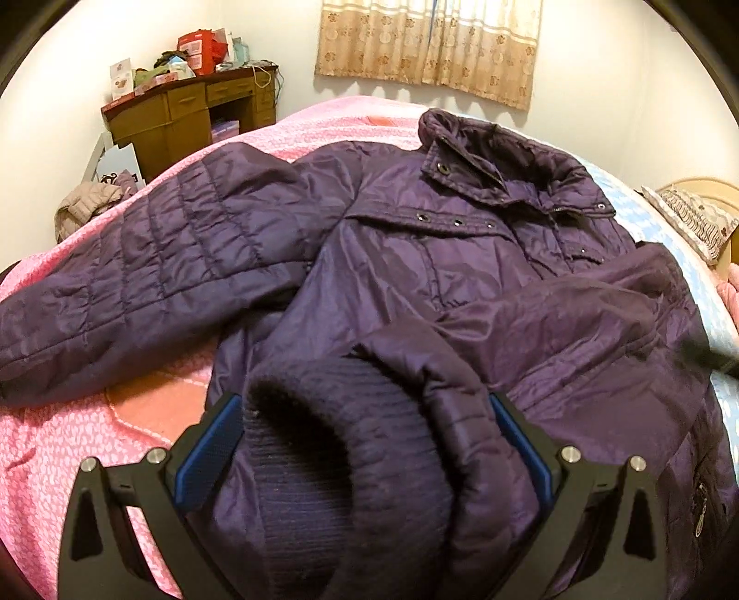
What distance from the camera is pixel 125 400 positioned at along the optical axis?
0.297ft

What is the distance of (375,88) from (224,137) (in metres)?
1.01

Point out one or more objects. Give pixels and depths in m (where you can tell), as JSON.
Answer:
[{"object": "large purple quilted jacket", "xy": [439, 277], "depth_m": 0.145}, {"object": "pillow", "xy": [693, 217]}, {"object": "pink cover", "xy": [60, 443]}, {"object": "cluttered wooden desk", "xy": [185, 116], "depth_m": 0.882}]

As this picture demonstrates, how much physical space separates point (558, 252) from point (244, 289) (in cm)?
22.5

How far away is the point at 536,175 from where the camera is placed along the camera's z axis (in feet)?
0.87

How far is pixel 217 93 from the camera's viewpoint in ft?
3.32

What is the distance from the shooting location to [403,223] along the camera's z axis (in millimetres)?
161

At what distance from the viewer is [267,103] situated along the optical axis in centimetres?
144.7

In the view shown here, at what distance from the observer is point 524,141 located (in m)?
0.26

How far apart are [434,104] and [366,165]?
1.82 meters

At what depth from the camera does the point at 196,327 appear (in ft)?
0.33

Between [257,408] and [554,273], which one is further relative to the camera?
[554,273]

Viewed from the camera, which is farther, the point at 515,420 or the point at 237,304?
the point at 237,304

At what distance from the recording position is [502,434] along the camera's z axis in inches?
3.21

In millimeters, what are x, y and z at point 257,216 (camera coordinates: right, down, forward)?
(-51, -49, 128)

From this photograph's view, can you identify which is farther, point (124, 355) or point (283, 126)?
point (283, 126)

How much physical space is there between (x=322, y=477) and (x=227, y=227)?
0.12 metres

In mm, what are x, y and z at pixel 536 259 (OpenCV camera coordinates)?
(132, -42, 179)
